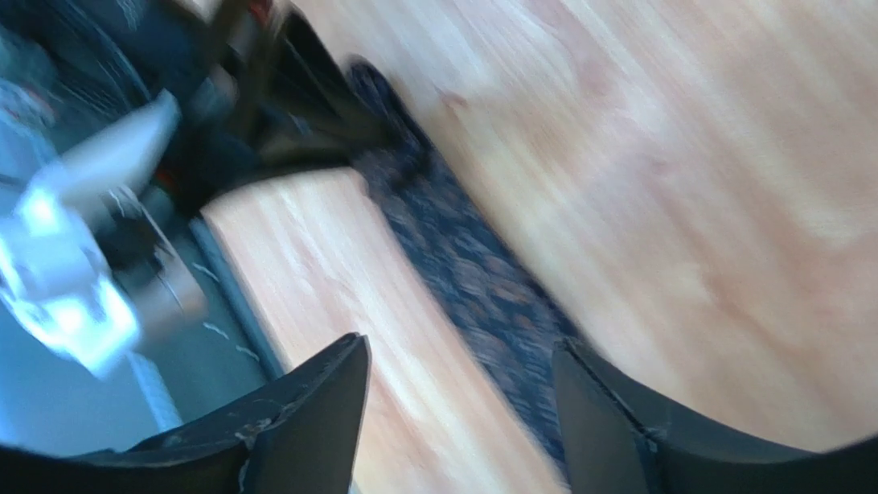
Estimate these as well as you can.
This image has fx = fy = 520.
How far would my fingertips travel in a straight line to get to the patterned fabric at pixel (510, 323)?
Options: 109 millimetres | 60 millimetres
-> 109 millimetres
